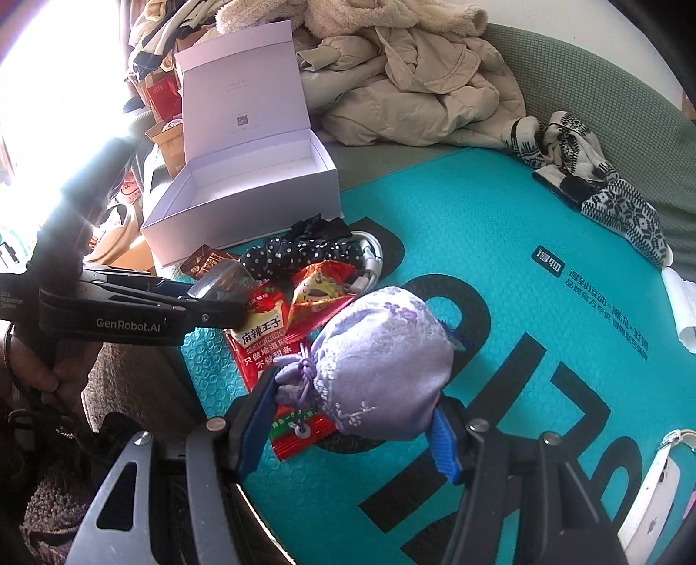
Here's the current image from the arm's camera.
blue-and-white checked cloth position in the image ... not in frame
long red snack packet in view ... yep
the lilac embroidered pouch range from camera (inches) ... 4
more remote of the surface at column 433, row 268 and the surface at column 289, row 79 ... surface at column 289, row 79
